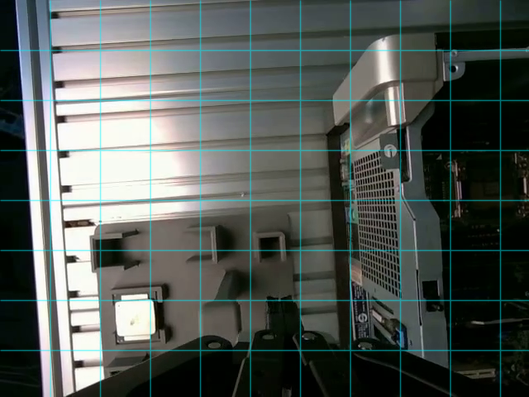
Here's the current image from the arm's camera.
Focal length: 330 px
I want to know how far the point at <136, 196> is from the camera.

0.373 meters.

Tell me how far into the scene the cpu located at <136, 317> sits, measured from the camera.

0.351 meters.

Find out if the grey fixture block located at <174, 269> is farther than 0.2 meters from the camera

Yes.

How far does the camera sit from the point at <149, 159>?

0.373 meters.

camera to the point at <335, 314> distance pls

0.376 meters.

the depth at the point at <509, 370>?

0.363 meters.

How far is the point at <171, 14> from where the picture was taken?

0.373 meters.

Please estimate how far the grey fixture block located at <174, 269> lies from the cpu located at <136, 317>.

0.064 meters.

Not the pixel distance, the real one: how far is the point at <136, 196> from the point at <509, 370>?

0.464 meters.

